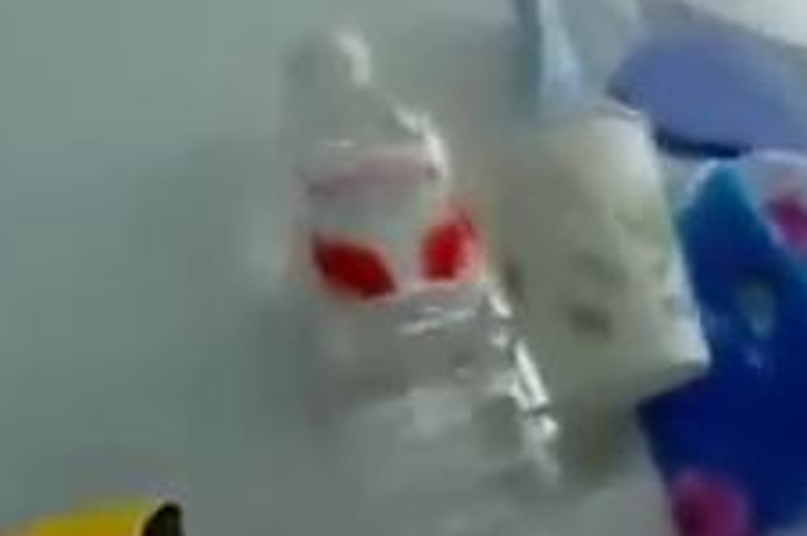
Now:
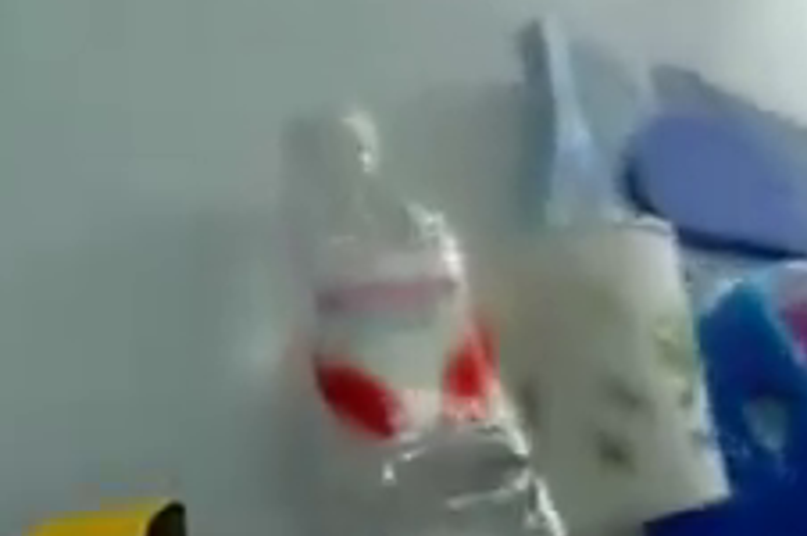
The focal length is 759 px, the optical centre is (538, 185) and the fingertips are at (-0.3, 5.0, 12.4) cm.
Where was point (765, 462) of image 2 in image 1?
[751, 343]
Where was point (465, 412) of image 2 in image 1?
[451, 285]
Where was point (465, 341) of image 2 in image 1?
[448, 221]
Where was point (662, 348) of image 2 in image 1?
[631, 221]
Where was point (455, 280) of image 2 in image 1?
[437, 168]
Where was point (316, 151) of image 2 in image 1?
[312, 75]
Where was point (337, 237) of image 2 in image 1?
[331, 142]
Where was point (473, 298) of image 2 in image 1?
[454, 186]
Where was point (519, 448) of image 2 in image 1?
[499, 311]
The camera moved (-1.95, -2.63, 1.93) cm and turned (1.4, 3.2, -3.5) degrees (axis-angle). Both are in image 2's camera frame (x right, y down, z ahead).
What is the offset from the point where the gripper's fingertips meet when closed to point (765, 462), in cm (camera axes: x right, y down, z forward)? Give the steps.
Same point in image 1: (751, 343)
Lens distortion: too large to triangulate
Estimated depth ≈ 22.4 cm
Right of the camera ≈ 7.3 cm
Down from the camera ≈ 8.9 cm
Offset = (right, down, depth) - fingertips = (7.3, 8.9, 22.4) - (-0.3, 5.0, 12.4) = (7.6, 3.9, 10.0) cm
Between the fingers? no
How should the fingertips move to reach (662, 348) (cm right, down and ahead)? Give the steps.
Same point in image 1: (631, 221)
Lens distortion: small
Corrected for the turn = (631, 221) rotated by (-1.4, -3.2, 3.5) degrees = (585, 244)
Disparity in y = 244 - 348 = -104 px
Pixels from centre = 244 - 185 = 59 px
Depth = (focal length · move down - pixels from centre · move ahead) / disparity = (759 · (-2.63) - 59 · 1.93) / (-104) = (-1996.17 - 113.87) / (-104) = -2110.04 / (-104) = 20.3 cm
Right of the camera ≈ 3.4 cm
Down from the camera ≈ 4.5 cm
Offset = (right, down, depth) - fingertips = (3.4, 4.5, 20.3) - (-0.3, 5.0, 12.4) = (3.7, -0.5, 7.9) cm
Between the fingers? no
